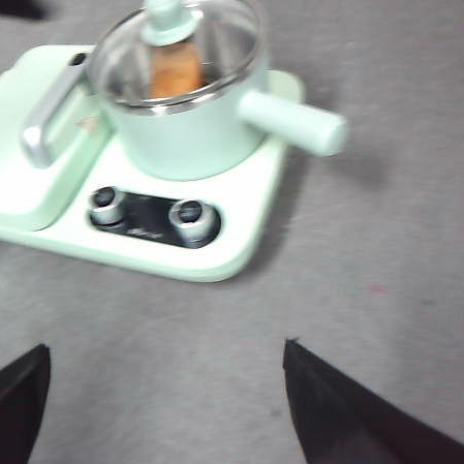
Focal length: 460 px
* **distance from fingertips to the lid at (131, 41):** 37.3cm.
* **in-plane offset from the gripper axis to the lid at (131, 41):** 3.0cm to the left, 9.2cm up.
